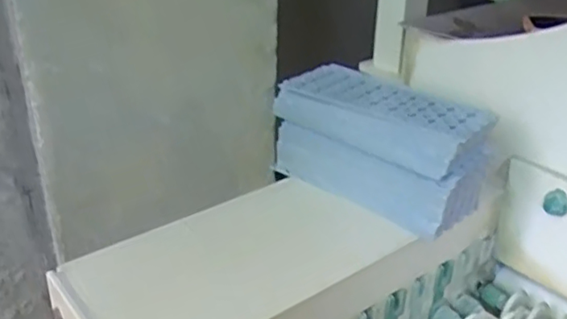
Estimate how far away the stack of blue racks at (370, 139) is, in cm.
57.7
